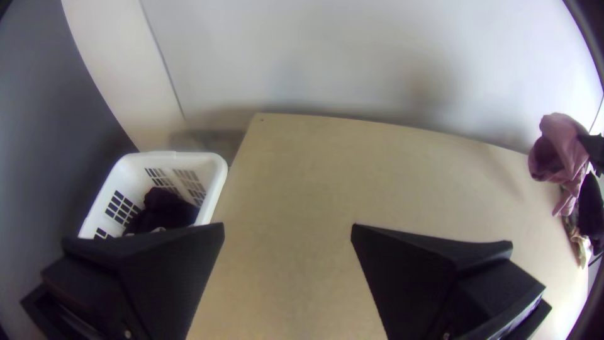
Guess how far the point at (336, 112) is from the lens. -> I'd estimate 23.4 in.
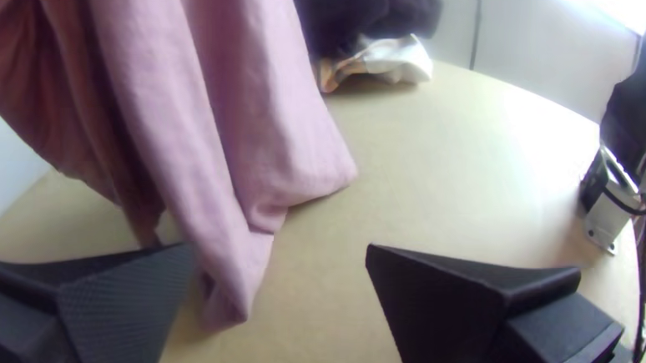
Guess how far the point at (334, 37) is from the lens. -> I'd estimate 13.0 in.
